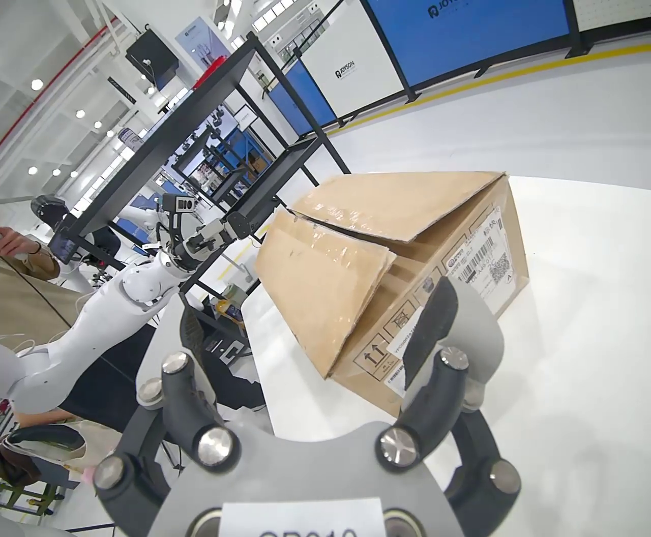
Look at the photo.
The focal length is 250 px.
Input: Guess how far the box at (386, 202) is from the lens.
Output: 281 millimeters.
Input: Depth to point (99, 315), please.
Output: Maybe 474 millimeters.
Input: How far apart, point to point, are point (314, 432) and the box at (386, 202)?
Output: Somewhere around 333 millimeters.
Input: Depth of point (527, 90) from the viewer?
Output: I'd estimate 1445 millimeters.
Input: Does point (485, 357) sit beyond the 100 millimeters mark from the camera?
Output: no
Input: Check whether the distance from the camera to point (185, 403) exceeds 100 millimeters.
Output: no
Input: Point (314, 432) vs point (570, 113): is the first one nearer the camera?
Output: yes
